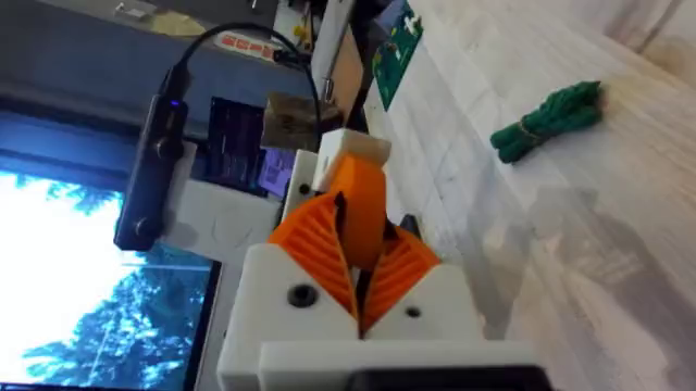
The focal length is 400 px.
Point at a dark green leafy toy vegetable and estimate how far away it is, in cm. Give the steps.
Position in the image: (549, 120)
Endpoints: (492, 147), (601, 95)
Span in the image = √((601 - 492)² + (147 - 95)²) = 121 px
Actual span ≈ 9.2 cm
Depth = focal length × actual span / span in the image = 400 × 9.2 / 121 = 30.4 cm
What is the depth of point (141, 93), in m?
2.984
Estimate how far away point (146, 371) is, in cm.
306.1
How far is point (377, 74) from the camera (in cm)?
79.8
